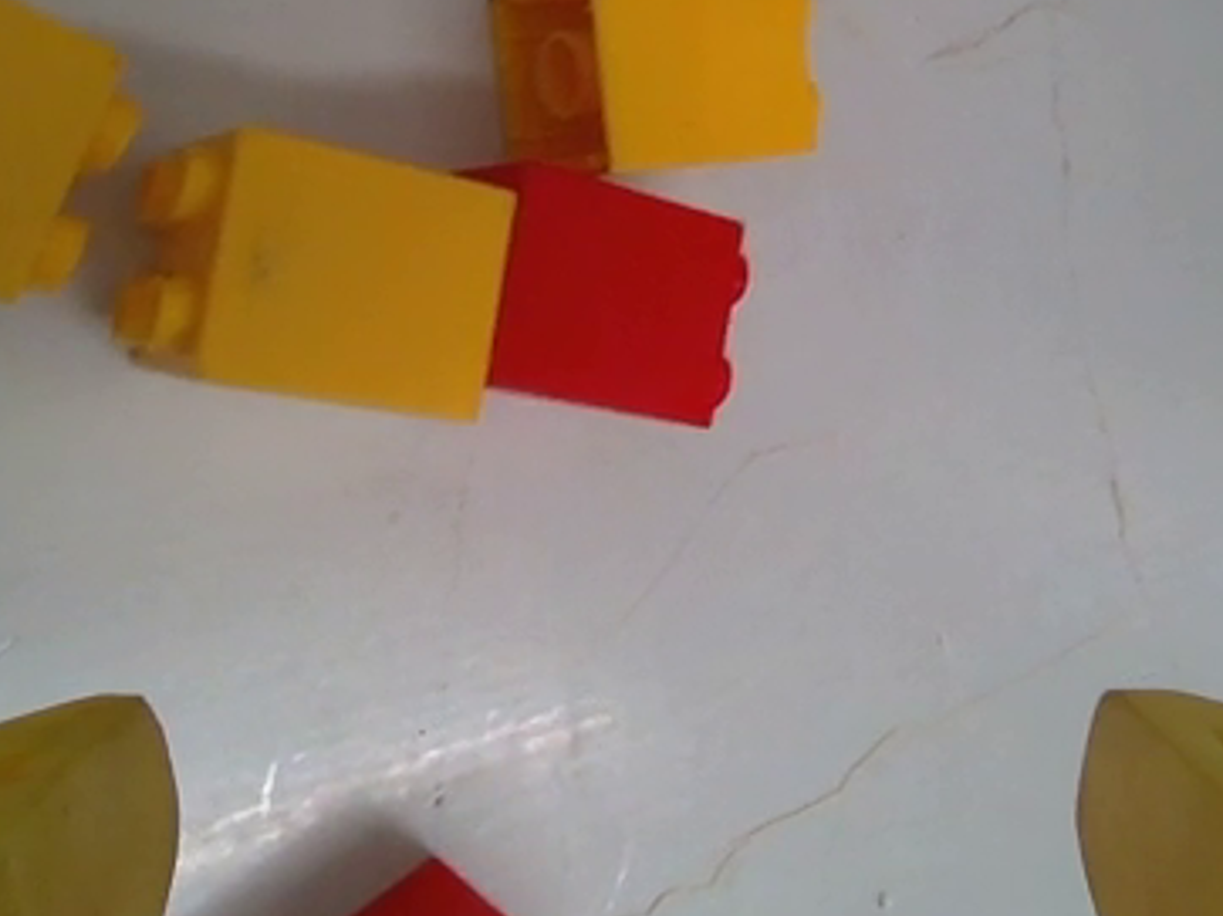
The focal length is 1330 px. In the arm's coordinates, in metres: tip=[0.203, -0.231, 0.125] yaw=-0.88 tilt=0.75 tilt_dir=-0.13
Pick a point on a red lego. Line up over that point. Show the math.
Red lego: at (609, 295)
Spot straight below the gripper: (180, 548)
Error right in the picture ≈ 0.051 m
Error up in the picture ≈ 0.035 m
Picture right, in the arm's axes = (cos(yaw), sin(yaw)) = (cos(-0.88), sin(-0.88)) = (0.637, -0.771)
Picture up, in the arm's axes = (-sin(yaw), cos(yaw)) = (0.771, 0.637)
Move = error right · picture right + error up · picture up = 0.051 · (0.637, -0.771) + 0.035 · (0.771, 0.637) = (0.059, -0.017) m
New position = tip + move = (0.203, -0.231) + (0.059, -0.017) = (0.262, -0.248) m
Distance to move = √(0.059² + (-0.017)²) = 0.061 m
Lined up before the move (within 0.02 m)? 0.061 ≥ 0.02, so no
